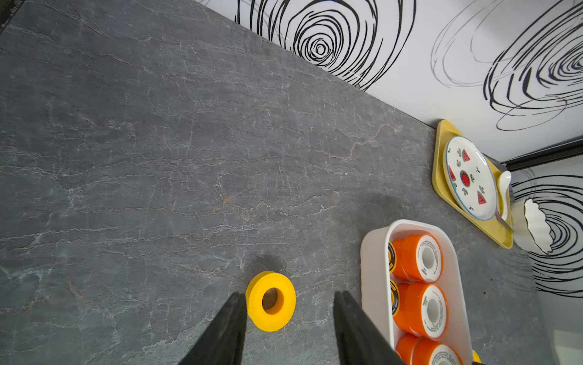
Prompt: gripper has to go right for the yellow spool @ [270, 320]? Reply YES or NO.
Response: NO

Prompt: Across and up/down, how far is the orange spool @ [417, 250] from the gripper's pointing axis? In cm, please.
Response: The gripper should go 20.3 cm right and 14.3 cm down.

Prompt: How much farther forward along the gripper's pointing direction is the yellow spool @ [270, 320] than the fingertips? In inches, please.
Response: Estimated 3.1 in.

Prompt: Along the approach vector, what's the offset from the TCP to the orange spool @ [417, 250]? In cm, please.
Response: Approx. 18.1 cm.

